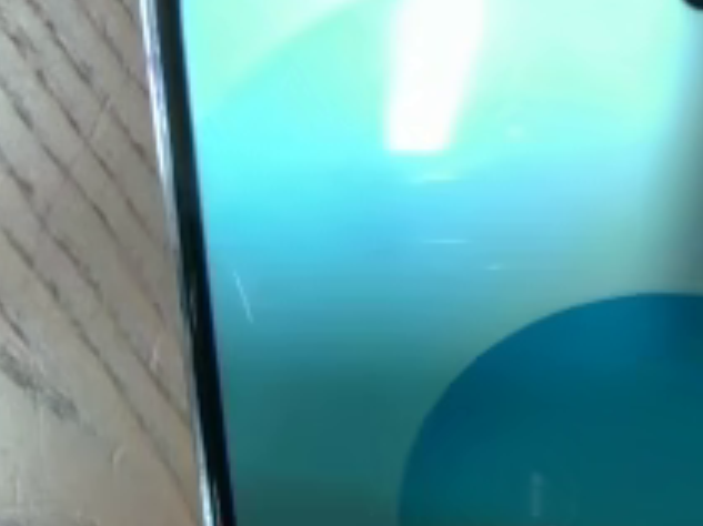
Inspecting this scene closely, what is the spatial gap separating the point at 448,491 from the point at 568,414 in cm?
1.1

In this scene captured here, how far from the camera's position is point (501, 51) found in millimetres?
71

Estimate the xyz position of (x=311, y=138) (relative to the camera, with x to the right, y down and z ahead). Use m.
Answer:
(-0.002, -0.008, 0.077)

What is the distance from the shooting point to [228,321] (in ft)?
0.273

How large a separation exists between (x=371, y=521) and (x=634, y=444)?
0.070 ft

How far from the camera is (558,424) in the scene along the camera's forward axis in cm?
7.8

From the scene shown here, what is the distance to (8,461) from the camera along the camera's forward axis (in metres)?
0.237

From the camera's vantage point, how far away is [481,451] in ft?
0.264

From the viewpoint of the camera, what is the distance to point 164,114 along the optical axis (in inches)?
3.15

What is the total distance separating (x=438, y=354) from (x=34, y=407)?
16.8 cm

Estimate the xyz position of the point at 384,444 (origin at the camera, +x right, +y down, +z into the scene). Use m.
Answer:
(0.003, 0.014, 0.083)

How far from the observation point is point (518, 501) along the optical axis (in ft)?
0.266

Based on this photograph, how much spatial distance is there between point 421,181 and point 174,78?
0.058 feet

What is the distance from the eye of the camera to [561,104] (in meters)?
0.071

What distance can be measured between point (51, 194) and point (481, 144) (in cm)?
15.8

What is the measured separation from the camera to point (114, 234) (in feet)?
0.726

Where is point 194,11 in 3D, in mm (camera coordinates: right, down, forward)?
(-9, -16, 76)

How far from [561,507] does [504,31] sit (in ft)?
0.115
